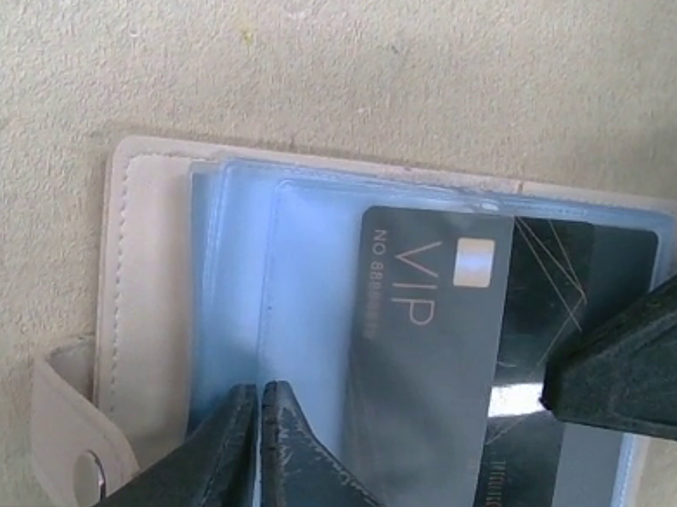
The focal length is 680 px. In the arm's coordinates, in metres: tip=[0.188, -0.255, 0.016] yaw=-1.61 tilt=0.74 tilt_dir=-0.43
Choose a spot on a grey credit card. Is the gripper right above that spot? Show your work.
Grey credit card: pixel (468, 296)
Spot straight below the gripper: (247, 387)
Error right in the picture ≈ 0.051 m
Error up in the picture ≈ 0.021 m
Picture right, in the arm's axes = (cos(yaw), sin(yaw)) = (cos(-1.61), sin(-1.61)) = (-0.039, -0.999)
Picture up, in the arm's axes = (-sin(yaw), cos(yaw)) = (0.999, -0.039)
Move = error right × picture right + error up × picture up = 0.051 × (-0.039, -0.999) + 0.021 × (0.999, -0.039) = (0.019, -0.052) m
Target = tip + move = (0.188, -0.255) + (0.019, -0.052) = (0.207, -0.307) m
Length of the move = √(0.019² + (-0.052)²) = 0.055 m
Lined up (within 0.02 m)? 0.055 ≥ 0.02, so no
